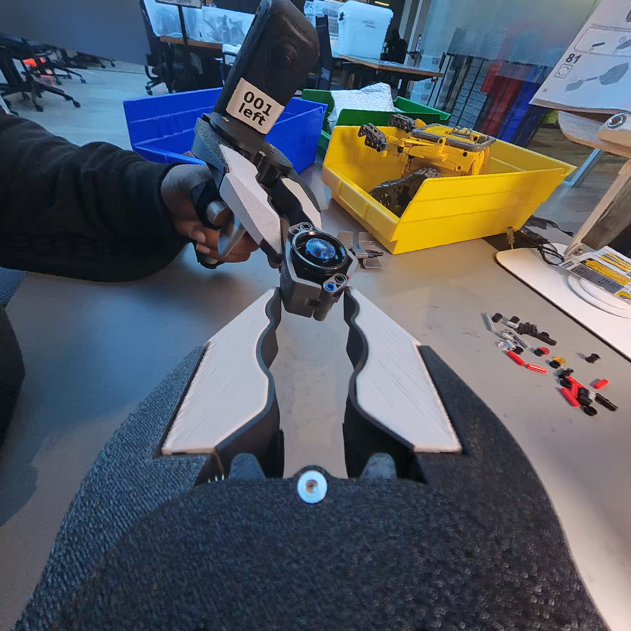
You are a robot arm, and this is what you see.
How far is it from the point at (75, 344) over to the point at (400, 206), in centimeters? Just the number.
43.5
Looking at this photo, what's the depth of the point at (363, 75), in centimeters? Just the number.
311.9
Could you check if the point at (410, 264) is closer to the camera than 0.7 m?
yep
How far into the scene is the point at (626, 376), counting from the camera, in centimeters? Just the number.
25.2
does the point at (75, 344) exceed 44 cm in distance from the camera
nope
